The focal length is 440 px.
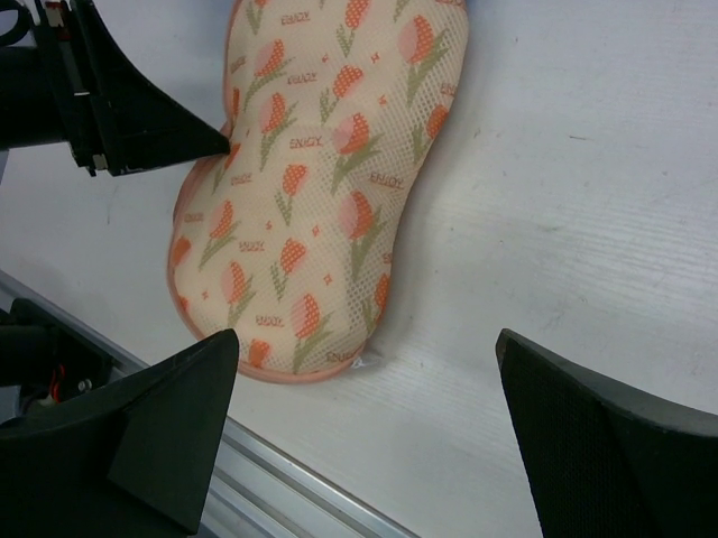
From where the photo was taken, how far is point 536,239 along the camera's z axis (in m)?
0.27

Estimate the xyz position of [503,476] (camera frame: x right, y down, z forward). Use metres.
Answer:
(0.082, 0.121, 0.265)

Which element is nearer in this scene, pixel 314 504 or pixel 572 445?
pixel 572 445

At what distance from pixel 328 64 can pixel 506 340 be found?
235mm

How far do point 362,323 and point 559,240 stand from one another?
13.0 cm

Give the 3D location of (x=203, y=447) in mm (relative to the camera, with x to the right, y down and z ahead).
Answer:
(-44, 46, 118)

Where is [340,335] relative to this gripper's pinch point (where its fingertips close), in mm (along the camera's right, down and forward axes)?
(-16, 20, 130)

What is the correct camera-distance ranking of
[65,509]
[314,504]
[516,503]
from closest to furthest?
[65,509], [516,503], [314,504]

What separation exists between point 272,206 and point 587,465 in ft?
0.81

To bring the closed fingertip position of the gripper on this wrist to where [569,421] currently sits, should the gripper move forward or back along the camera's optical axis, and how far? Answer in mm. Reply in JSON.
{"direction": "back", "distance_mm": 54}

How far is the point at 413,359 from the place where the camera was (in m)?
0.30

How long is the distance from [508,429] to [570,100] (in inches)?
8.11

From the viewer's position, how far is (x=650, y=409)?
0.08 meters

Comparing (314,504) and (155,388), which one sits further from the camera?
(314,504)

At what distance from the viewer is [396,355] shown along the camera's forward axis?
304 millimetres

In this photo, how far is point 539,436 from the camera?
11.2 cm

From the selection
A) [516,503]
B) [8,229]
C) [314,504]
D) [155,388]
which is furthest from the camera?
[8,229]

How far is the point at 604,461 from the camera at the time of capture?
0.266ft

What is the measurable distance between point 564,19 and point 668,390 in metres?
0.23

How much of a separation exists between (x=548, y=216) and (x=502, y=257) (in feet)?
0.12

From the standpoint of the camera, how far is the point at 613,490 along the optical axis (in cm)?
7.8

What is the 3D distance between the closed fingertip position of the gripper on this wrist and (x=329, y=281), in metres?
0.13

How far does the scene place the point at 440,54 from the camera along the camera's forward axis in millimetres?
276

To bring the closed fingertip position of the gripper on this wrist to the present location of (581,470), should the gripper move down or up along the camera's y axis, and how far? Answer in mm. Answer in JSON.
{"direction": "down", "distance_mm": 22}

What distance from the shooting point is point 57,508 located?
0.07 m

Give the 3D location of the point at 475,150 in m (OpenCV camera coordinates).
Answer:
(0.072, -0.084, 0.295)
